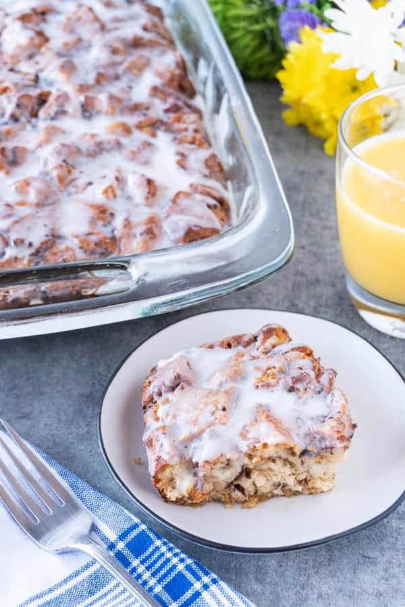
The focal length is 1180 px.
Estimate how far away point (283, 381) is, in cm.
49.3
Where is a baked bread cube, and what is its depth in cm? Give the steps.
Position in the image: (243, 421)
Endpoints: (146, 431), (348, 411)
Size in pixels = √((348 - 146)² + (431 - 411)²) = 203 px
Actual size ≈ 8.3 cm
Distance = focal length × actual size / size in pixels = 1180 × 8.3 / 203 = 48.2 cm
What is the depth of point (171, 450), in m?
0.478
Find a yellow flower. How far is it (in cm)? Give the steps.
Position in the image: (317, 88)
Endpoints: (301, 30), (333, 153)
Size in pixels = √((333 - 301)² + (153 - 30)²) = 127 px
Actual size ≈ 7.1 cm
Distance = focal length × actual size / size in pixels = 1180 × 7.1 / 127 = 66.0 cm
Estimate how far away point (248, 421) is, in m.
0.481
